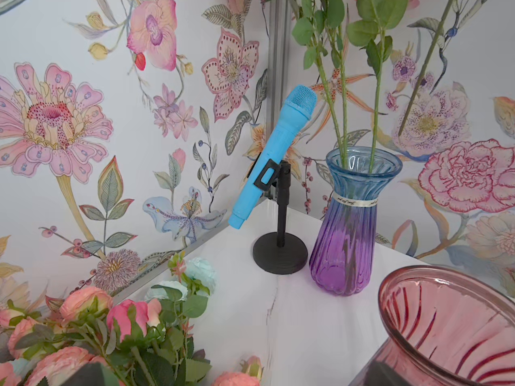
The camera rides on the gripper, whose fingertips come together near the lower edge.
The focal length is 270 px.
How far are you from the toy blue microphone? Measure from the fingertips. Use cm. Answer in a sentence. The gap between the jaw tips and the toy blue microphone is about 36.9 cm.
